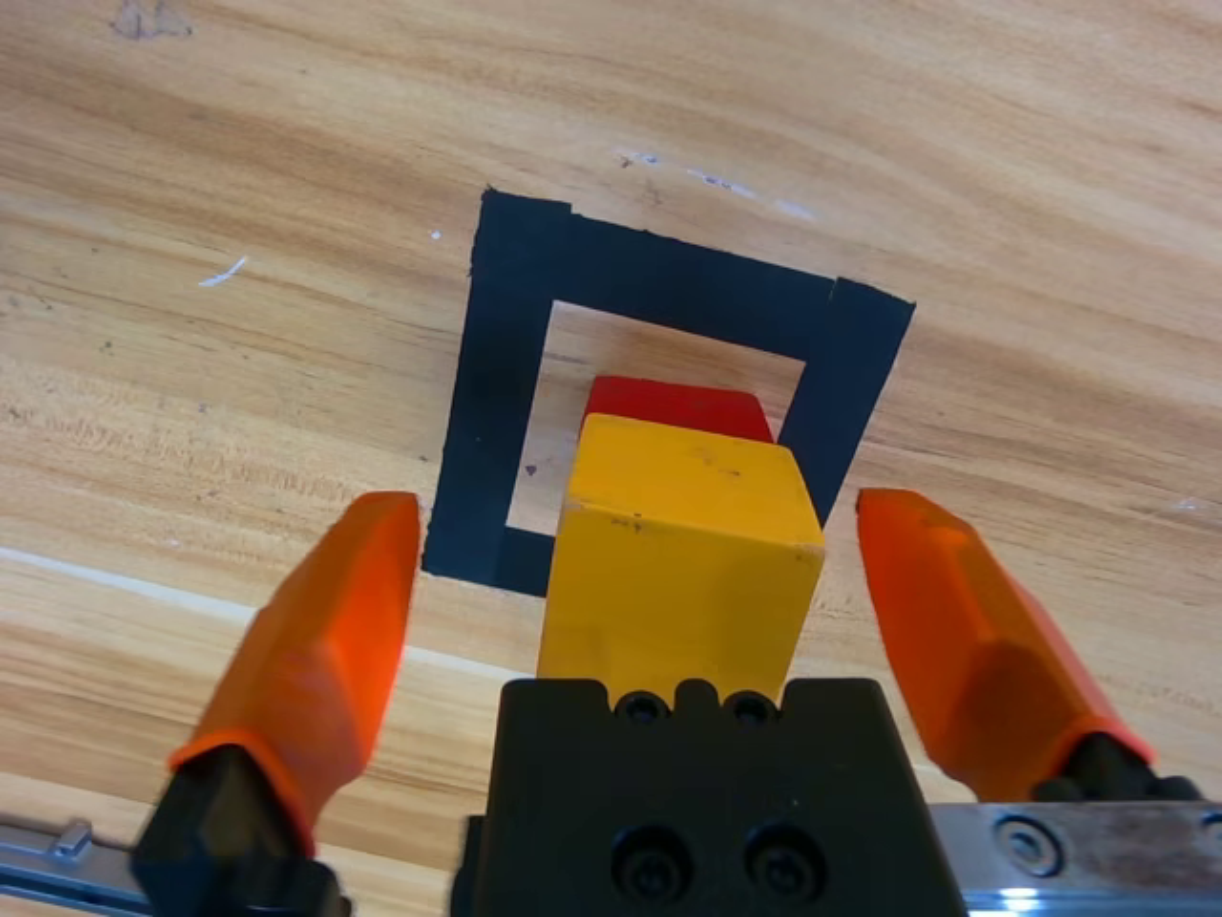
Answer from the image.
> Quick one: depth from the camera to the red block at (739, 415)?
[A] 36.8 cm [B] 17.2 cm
B
